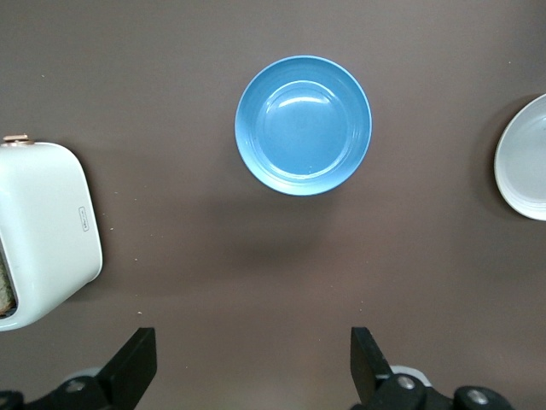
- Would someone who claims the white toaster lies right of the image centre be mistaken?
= yes
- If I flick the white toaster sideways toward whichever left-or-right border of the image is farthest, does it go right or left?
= right
